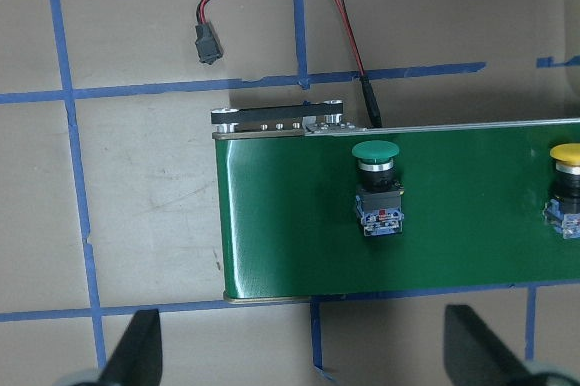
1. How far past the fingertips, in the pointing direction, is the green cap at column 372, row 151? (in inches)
About 9.5 inches.
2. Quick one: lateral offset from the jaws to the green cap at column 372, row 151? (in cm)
Best guess: 7.9 centimetres to the right.
